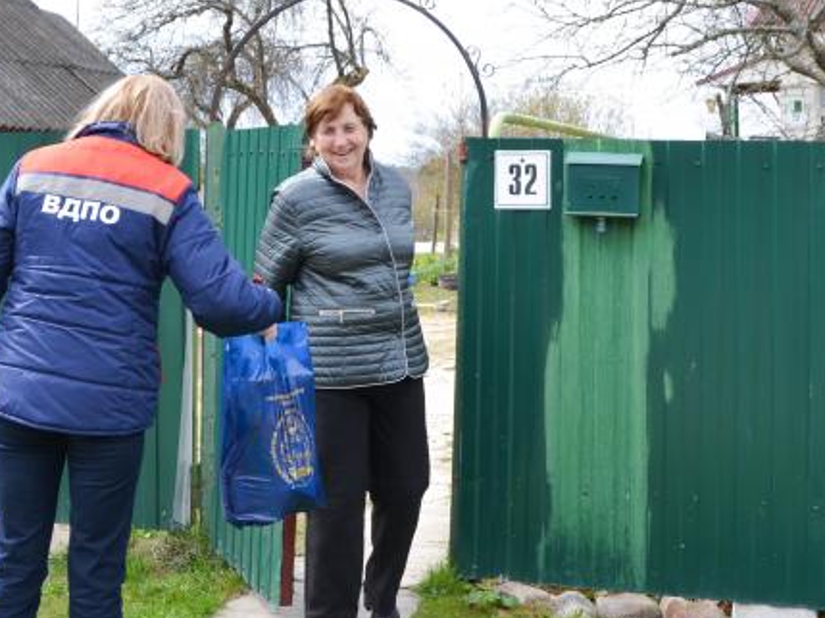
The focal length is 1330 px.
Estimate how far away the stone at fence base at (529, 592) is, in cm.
519.7
